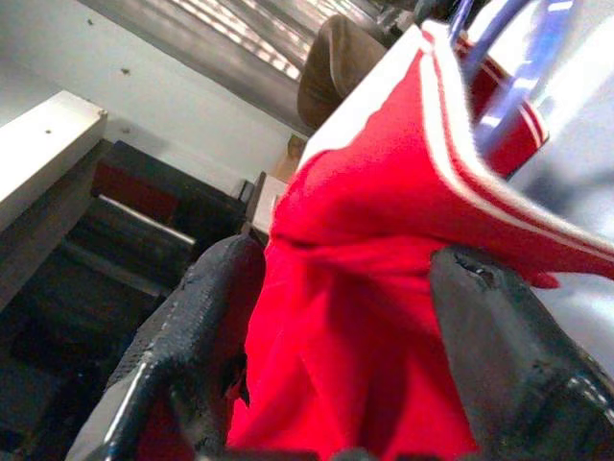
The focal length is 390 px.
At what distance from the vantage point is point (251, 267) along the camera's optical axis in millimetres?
90

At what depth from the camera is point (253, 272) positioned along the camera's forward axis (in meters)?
0.09

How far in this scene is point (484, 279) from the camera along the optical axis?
0.07 m

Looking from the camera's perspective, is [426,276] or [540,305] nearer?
[540,305]

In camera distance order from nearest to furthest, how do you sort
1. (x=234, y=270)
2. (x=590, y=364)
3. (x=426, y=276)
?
(x=590, y=364), (x=234, y=270), (x=426, y=276)

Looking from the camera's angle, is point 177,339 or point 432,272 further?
point 432,272

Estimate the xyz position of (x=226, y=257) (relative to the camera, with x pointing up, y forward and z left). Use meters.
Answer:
(-0.006, 0.083, 0.018)

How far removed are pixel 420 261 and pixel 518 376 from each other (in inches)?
1.97

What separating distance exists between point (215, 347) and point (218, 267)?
18 millimetres

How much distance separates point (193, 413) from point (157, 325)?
0.049 feet

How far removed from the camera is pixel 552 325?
0.210 ft

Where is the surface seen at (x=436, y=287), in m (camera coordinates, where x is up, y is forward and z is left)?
(-0.013, 0.090, -0.029)

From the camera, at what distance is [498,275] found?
7.4 centimetres

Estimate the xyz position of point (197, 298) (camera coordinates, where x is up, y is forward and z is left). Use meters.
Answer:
(-0.012, 0.069, 0.020)

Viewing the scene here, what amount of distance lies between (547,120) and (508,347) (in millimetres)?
227

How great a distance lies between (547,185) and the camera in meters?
0.22

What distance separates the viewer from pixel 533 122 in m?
0.20

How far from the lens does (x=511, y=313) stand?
0.07 meters

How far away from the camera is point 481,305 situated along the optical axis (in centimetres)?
7.2

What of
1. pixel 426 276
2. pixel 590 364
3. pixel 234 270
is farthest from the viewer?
pixel 426 276

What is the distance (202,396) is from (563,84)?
0.28 m

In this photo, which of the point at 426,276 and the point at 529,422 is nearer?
the point at 529,422

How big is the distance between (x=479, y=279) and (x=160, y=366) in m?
0.06
